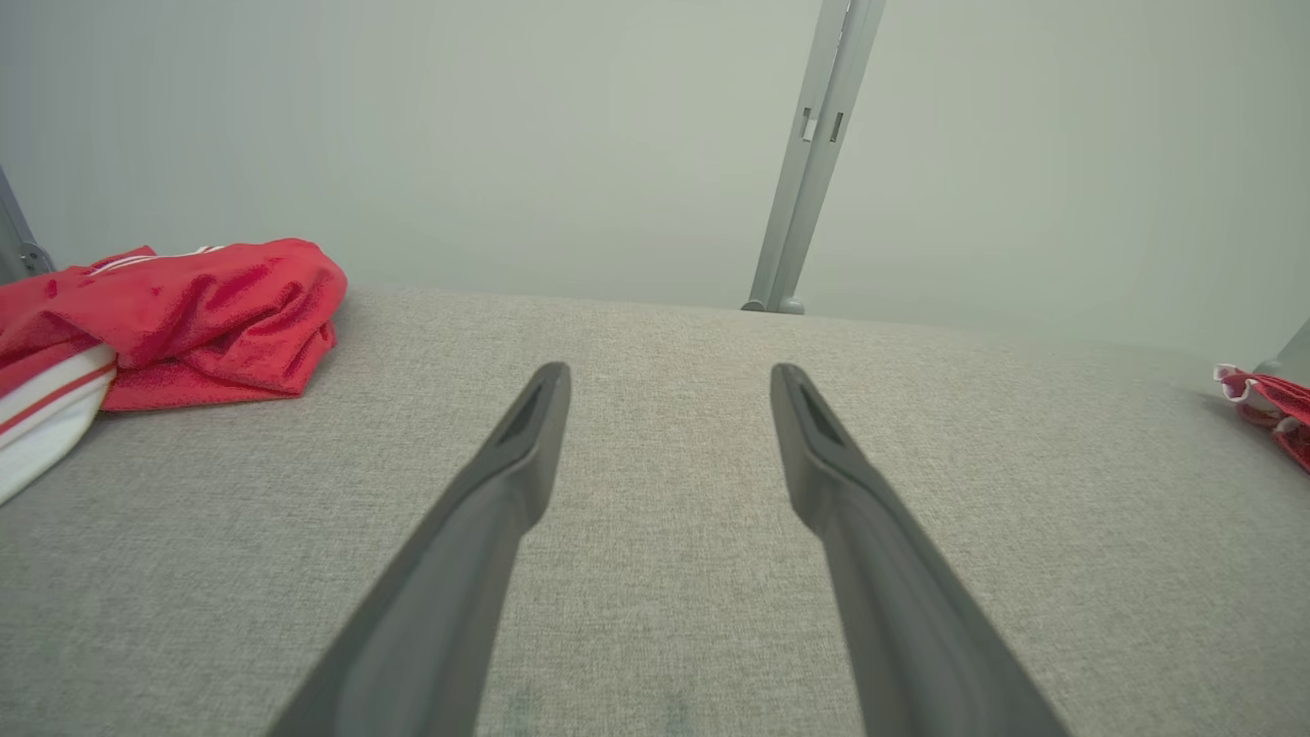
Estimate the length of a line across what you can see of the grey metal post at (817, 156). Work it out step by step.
True size ≈ 6.4 cm
Opposite edges: (787, 148), (836, 161)
Size in the image = √((836 - 787)² + (161 - 148)²) = 51 px
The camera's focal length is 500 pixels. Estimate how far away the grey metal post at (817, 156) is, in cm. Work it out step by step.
Distance from the camera = focal length × true size / size in the image = 500 × 6.4 / 51 = 62.7 cm
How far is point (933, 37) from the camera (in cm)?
54.4
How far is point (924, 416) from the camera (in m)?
0.323
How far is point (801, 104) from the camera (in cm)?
56.6
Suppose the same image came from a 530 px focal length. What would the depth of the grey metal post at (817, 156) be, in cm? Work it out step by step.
Distance from the camera = focal length × true size / size in the image = 530 × 6.4 / 51 = 66.5 cm
